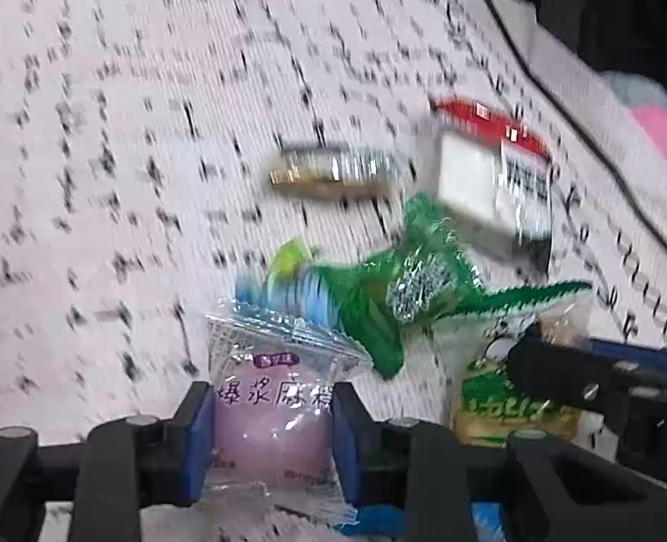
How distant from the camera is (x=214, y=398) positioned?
5.48 inches

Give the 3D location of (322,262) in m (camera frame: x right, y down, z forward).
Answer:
(-0.005, -0.004, 0.246)

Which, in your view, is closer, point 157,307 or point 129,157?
point 157,307

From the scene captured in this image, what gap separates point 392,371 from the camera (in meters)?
0.220

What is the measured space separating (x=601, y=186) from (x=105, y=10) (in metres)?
0.308

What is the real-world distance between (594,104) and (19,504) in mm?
370

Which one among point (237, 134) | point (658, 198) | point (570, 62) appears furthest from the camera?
point (570, 62)

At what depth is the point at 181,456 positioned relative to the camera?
9.8 cm

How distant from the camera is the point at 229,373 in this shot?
0.147 m

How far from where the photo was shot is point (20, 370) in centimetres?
18.0

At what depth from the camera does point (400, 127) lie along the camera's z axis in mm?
296

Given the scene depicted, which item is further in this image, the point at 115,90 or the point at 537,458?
the point at 115,90

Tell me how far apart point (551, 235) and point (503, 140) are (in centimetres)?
5.4

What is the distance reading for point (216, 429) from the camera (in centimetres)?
13.7

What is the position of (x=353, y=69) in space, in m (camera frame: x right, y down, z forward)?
(0.013, -0.115, 0.320)

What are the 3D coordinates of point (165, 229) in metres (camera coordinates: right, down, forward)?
(-0.067, -0.017, 0.227)

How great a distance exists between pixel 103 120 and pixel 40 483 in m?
0.201

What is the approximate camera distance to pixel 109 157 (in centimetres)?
23.6

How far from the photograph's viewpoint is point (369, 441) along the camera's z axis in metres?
0.109

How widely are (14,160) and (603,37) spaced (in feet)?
1.205

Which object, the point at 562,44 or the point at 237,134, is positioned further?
the point at 562,44

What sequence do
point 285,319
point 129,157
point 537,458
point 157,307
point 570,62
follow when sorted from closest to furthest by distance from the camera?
point 537,458 → point 285,319 → point 157,307 → point 129,157 → point 570,62

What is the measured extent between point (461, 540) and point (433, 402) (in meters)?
0.161
